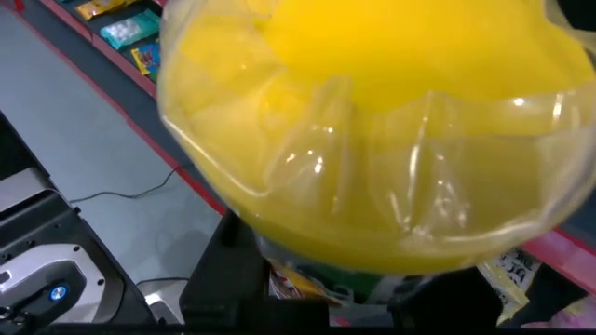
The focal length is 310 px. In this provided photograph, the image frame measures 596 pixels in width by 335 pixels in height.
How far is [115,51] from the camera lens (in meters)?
1.03

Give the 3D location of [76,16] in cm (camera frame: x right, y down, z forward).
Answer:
(-79.0, -55.6, 112.0)

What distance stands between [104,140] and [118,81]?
298mm

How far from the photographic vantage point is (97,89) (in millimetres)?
1520

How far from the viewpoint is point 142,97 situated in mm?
1425

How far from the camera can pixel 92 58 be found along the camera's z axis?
155.6cm

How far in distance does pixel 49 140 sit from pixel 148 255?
765 mm

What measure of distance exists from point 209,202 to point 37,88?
1.12 meters

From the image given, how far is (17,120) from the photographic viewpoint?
146.5cm

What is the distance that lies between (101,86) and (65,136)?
283 millimetres

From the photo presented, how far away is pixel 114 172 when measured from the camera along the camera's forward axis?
1340 millimetres

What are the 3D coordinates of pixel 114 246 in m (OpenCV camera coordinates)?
(-0.701, 0.302, 1.199)

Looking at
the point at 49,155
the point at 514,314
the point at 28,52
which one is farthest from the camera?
the point at 28,52

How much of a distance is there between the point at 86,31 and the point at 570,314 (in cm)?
154.8

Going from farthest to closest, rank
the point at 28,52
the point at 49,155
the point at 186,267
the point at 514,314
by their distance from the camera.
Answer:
the point at 28,52
the point at 49,155
the point at 186,267
the point at 514,314

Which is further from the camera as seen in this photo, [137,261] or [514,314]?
[137,261]

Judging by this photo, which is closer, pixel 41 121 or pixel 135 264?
pixel 135 264

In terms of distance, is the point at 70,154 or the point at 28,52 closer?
the point at 70,154

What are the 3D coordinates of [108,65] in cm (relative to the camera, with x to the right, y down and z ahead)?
(-92.3, -51.4, 152.9)

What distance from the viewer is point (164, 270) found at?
1.15m

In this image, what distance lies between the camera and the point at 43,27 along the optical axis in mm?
1673

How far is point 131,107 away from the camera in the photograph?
140.7 centimetres

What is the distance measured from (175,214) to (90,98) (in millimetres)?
797
